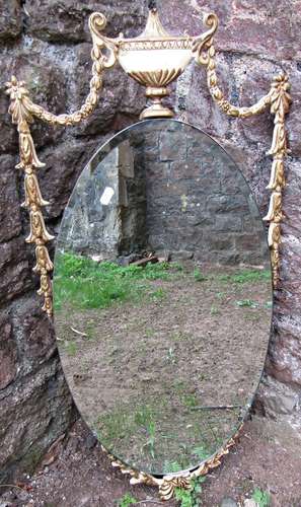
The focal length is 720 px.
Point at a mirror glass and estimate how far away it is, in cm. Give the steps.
Position in the image: (163, 296)
Edge pixels: (160, 120), (163, 473)
Size in pixels = sqrt((163 - 160)^2 + (473 - 120)^2) = 353 px
Real size ≈ 67.0 cm
Depth = focal length * real size / size in pixels = 720 * 67.0 / 353 = 136.7 cm
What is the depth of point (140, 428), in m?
1.421
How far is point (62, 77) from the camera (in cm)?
135.1
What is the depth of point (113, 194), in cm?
130.4
